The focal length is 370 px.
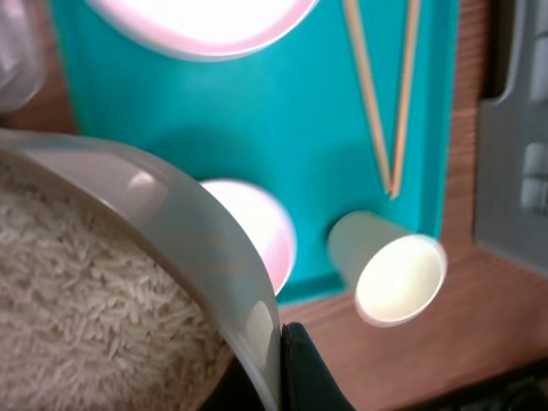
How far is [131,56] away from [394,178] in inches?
9.56

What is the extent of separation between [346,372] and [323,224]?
7.60 inches

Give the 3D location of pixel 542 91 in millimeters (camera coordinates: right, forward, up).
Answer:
(219, 297, 93)

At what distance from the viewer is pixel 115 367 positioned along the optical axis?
11.8 cm

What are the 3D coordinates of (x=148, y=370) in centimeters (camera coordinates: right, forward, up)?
(-4.0, 11.8, -5.2)

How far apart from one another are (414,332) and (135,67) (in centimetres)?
39.9

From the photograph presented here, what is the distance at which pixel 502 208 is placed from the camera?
1.175 ft

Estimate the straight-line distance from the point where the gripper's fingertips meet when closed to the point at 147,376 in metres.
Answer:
0.051

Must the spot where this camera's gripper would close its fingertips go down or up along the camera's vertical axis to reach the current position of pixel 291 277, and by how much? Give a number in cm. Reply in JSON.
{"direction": "down", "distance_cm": 3.6}

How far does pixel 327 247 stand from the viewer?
35.5cm

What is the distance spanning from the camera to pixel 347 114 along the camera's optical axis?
1.048 ft

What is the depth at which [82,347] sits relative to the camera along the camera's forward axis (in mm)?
116

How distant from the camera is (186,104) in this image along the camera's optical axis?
0.285m

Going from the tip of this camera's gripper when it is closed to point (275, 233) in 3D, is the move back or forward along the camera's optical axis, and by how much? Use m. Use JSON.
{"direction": "forward", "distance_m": 0.191}

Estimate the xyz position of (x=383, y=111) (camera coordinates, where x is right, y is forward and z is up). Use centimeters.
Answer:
(9.6, 32.6, 8.3)

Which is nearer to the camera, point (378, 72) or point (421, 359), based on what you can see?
point (378, 72)

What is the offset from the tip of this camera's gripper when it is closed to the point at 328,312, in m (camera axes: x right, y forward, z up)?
(0.056, 0.292, -0.078)

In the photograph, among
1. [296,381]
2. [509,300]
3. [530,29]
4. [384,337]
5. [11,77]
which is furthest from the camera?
[509,300]

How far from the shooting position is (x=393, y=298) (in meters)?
0.289

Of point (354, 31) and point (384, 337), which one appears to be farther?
point (384, 337)

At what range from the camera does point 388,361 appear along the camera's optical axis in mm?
436

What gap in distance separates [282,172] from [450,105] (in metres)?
0.173

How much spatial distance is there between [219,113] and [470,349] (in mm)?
430

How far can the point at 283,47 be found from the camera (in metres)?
0.289

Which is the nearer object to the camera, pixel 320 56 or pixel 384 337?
pixel 320 56

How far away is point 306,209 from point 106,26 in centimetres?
20.9

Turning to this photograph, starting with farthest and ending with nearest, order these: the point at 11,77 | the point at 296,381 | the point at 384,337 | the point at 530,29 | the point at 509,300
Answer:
the point at 509,300
the point at 384,337
the point at 530,29
the point at 11,77
the point at 296,381
